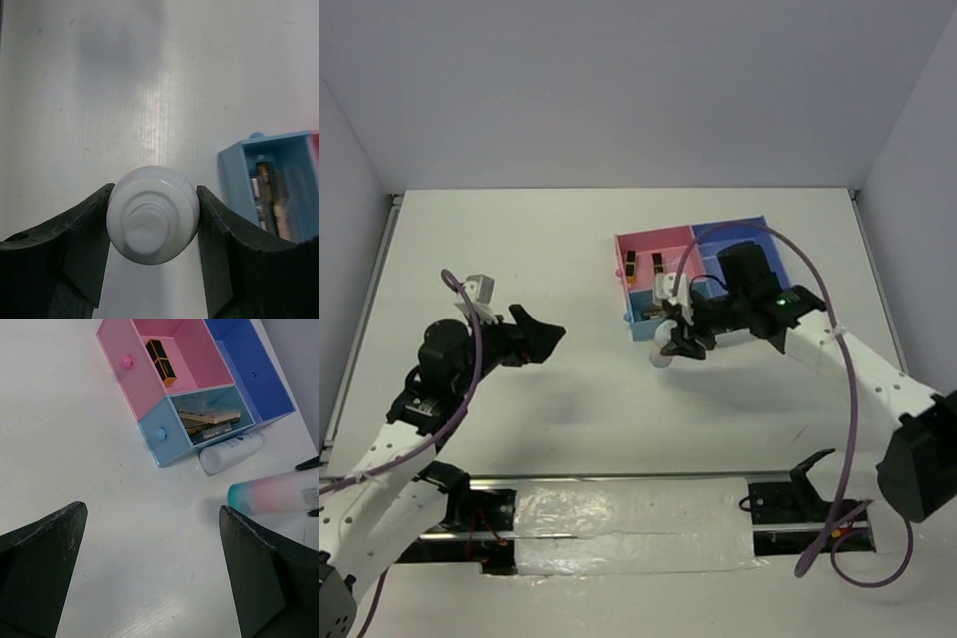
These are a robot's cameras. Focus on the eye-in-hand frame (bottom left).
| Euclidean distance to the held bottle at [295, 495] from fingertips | 188 millimeters |
